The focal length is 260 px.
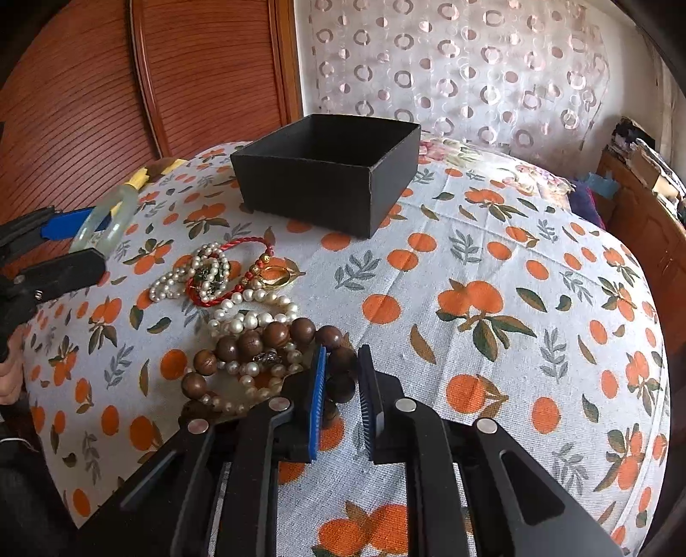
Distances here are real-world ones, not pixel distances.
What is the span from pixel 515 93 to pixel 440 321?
202.3 centimetres

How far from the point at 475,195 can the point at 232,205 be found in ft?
0.79

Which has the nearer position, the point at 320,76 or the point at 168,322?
the point at 168,322

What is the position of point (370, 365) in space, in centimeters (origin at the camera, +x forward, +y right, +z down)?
(10.2, 1.2, 3.0)

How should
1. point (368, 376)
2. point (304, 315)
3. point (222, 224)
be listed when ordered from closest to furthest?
point (368, 376)
point (304, 315)
point (222, 224)

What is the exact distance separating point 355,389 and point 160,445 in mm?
111

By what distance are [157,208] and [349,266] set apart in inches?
10.52

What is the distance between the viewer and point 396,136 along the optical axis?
22.5cm

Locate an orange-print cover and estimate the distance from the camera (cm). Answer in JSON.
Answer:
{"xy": [493, 300], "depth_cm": 14.6}

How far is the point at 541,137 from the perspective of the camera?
1235mm

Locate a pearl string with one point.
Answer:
(180, 279)

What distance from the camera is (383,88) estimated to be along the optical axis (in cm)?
156.1

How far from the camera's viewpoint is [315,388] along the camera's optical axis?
3.44 inches

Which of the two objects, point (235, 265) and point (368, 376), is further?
point (235, 265)

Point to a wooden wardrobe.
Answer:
(86, 86)

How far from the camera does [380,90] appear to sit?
158.8 centimetres

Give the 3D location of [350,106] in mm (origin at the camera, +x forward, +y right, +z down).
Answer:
(1784, 74, -1489)

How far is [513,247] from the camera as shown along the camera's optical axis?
177 millimetres

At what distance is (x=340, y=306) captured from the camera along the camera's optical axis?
0.15 m

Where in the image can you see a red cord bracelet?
(240, 247)

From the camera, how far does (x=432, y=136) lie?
1092mm
